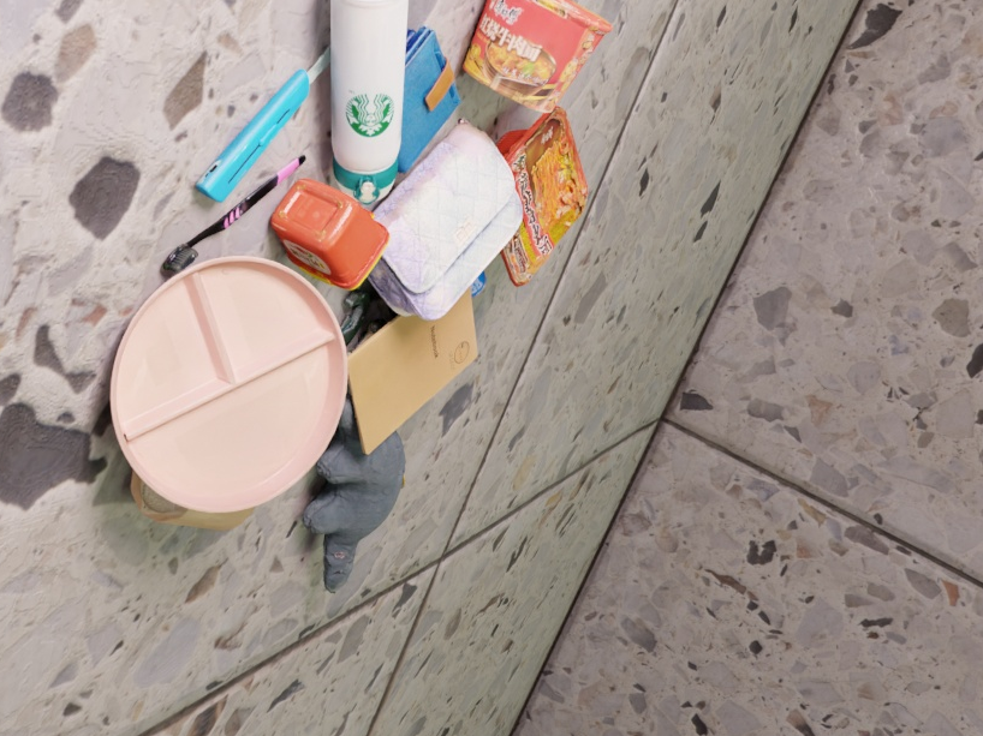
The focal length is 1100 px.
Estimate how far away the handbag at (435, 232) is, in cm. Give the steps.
Edge pixels: (505, 159), (379, 294)
Actual span parallel to the image plane ≈ 19.7 cm
Span in the image = √((505 − 379)² + (294 − 159)²) = 185 px
Depth = focal length × actual span ÷ span in the image = 1100 × 19.7 ÷ 185 = 117.1 cm
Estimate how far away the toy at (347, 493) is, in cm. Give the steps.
Edge pixels: (396, 432), (325, 589)
Actual span parallel to the image plane ≈ 21.3 cm
Span in the image = √((396 − 325)² + (589 − 432)²) = 172 px
Depth = focal length × actual span ÷ span in the image = 1100 × 21.3 ÷ 172 = 136.2 cm
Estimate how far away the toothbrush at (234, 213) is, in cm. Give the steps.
Edge pixels: (161, 274), (303, 156)
Actual span parallel to the image plane ≈ 16.2 cm
Span in the image = √((303 − 161)² + (274 − 156)²) = 185 px
Depth = focal length × actual span ÷ span in the image = 1100 × 16.2 ÷ 185 = 96.3 cm
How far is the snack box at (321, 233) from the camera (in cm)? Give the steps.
Edge pixels: (279, 202), (375, 265)
Actual span parallel to the image plane ≈ 10.7 cm
Span in the image = √((375 − 279)² + (265 − 202)²) = 115 px
Depth = focal length × actual span ÷ span in the image = 1100 × 10.7 ÷ 115 = 102.3 cm
